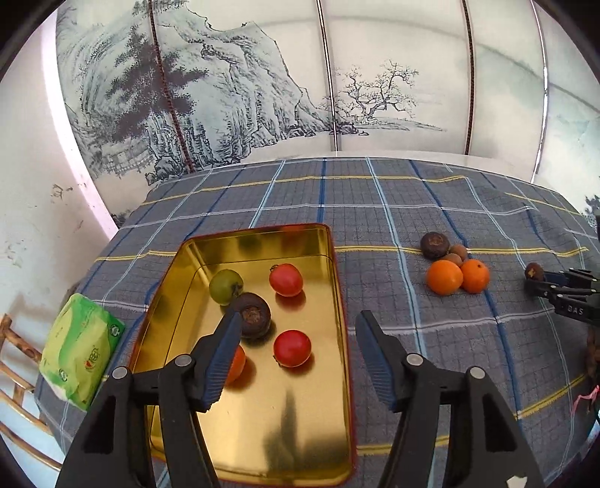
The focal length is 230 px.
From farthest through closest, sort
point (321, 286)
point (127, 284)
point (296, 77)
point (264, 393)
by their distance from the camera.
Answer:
point (296, 77) > point (127, 284) > point (321, 286) > point (264, 393)

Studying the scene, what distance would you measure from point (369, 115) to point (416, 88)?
0.19 m

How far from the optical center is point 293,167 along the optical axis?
511mm

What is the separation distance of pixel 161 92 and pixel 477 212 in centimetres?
87.7

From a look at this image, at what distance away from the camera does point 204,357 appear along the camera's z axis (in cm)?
7.1

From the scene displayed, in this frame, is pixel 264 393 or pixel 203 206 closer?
pixel 264 393

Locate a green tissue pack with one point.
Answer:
(81, 351)

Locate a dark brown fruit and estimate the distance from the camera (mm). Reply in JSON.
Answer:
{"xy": [252, 315], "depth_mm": 199}

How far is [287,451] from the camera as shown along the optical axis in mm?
128

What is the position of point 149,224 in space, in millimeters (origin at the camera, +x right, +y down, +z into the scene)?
(-318, -65, 415)

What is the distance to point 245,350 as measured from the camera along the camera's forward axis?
20.0 centimetres

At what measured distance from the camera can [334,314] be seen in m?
0.22

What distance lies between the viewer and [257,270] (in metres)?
0.27

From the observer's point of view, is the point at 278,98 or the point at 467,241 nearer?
the point at 467,241

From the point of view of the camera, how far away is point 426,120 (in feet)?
1.89

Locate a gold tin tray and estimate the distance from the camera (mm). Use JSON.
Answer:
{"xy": [263, 432], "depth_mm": 142}

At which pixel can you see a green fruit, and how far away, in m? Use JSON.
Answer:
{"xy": [225, 286], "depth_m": 0.221}

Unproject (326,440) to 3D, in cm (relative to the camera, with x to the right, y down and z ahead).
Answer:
(2.1, 14.0, 13.2)

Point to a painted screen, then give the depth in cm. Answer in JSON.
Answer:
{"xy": [300, 75], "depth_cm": 52.5}

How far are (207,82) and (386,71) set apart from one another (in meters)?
0.53

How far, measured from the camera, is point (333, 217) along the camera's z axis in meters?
0.34

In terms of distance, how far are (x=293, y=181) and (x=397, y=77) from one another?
500mm
